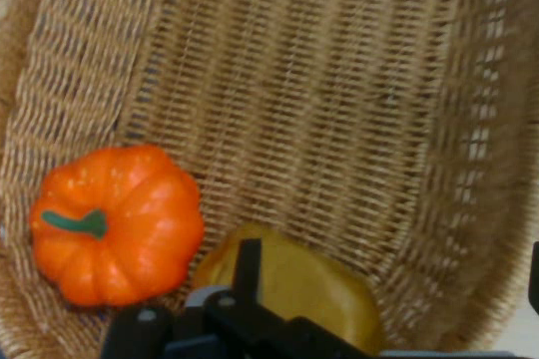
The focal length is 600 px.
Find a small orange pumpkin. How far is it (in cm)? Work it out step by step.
Pixel: (118, 220)
Edge pixels: (31, 236), (202, 217)
Apparent span = sqrt((202 - 31)^2 + (236 - 217)^2) = 172 px
Physical span ≈ 7.9 cm
Distance from the camera = focal length * physical span / apparent span = 600 * 7.9 / 172 = 27.6 cm
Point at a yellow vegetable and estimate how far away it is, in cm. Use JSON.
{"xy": [307, 284], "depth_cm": 26.3}
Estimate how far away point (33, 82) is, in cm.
32.2
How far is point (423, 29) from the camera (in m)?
0.328
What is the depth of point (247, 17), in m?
0.347
